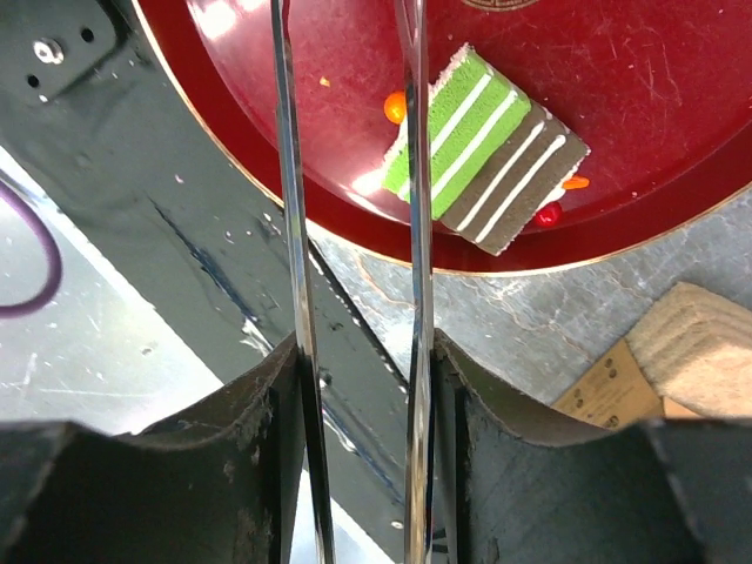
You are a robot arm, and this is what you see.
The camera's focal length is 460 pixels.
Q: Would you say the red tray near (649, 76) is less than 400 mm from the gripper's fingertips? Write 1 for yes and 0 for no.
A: 1
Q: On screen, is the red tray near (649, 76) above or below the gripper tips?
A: above
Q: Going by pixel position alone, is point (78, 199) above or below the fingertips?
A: above
